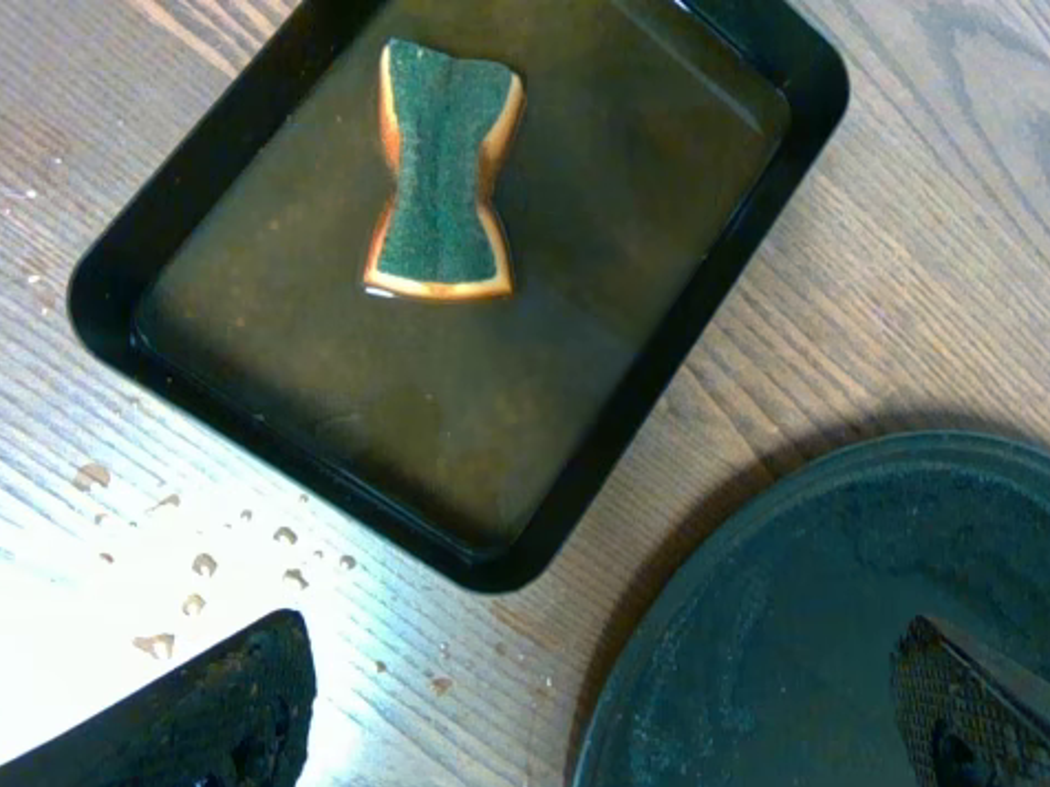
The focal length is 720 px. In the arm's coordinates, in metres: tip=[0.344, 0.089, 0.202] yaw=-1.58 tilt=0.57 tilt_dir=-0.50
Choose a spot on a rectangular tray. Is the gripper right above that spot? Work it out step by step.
Rectangular tray: pixel (448, 415)
Going straight down, the gripper lands at: (454, 497)
Error right in the picture ~ -0.003 m
Error up in the picture ~ 0.033 m
Picture right, in the arm's axes = (cos(yaw), sin(yaw)) = (cos(-1.58), sin(-1.58)) = (-0.009, -1.000)
Picture up, in the arm's axes = (-sin(yaw), cos(yaw)) = (1.000, -0.009)
Move = error right * picture right + error up * picture up = -0.003 * (-0.009, -1.000) + 0.033 * (1.000, -0.009) = (0.033, 0.003) m
Target = tip + move = (0.344, 0.089) + (0.033, 0.003) = (0.377, 0.092) m
Length of the move = sqrt(0.033**2 + 0.003**2) = 0.033 m
Lined up (within 0.02 m)? 0.033 >= 0.02, so no
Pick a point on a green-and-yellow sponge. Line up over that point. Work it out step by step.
Green-and-yellow sponge: pixel (448, 98)
Going straight down, the gripper lands at: (454, 497)
Error right in the picture ~ -0.007 m
Error up in the picture ~ 0.153 m
Picture right, in the arm's axes = (cos(yaw), sin(yaw)) = (cos(-1.58), sin(-1.58)) = (-0.009, -1.000)
Picture up, in the arm's axes = (-sin(yaw), cos(yaw)) = (1.000, -0.009)
Move = error right * picture right + error up * picture up = -0.007 * (-0.009, -1.000) + 0.153 * (1.000, -0.009) = (0.153, 0.006) m
Target = tip + move = (0.344, 0.089) + (0.153, 0.006) = (0.497, 0.095) m
Length of the move = sqrt(0.153**2 + 0.006**2) = 0.153 m
Lined up already (within 0.02 m)? 0.153 >= 0.02, so no
